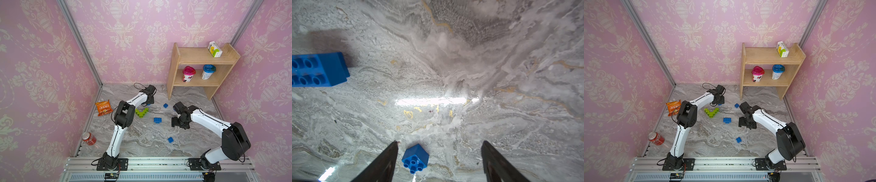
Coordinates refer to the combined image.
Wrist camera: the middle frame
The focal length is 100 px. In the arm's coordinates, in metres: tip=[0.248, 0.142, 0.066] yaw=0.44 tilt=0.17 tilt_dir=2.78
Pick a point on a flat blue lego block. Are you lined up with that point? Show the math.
Flat blue lego block: pixel (320, 69)
Spot straight below the gripper: (443, 111)
Gap right in the image: about -0.121 m
Gap up in the image: about 0.062 m
Image right, in the arm's axes = (cos(yaw), sin(yaw)) = (cos(0.44), sin(0.44)) = (0.905, 0.426)
Image up, in the arm's axes = (-sin(yaw), cos(yaw)) = (-0.426, 0.905)
Move = gap right * image right + gap up * image up = -0.121 * (0.905, 0.426) + 0.062 * (-0.426, 0.905) = (-0.136, 0.005) m
New position = tip + move = (0.248, 0.142) + (-0.136, 0.005) = (0.112, 0.147) m
Distance to move = sqrt((-0.136)^2 + 0.005^2) = 0.136 m
Lined up (within 0.02 m)? 0.136 >= 0.02, so no
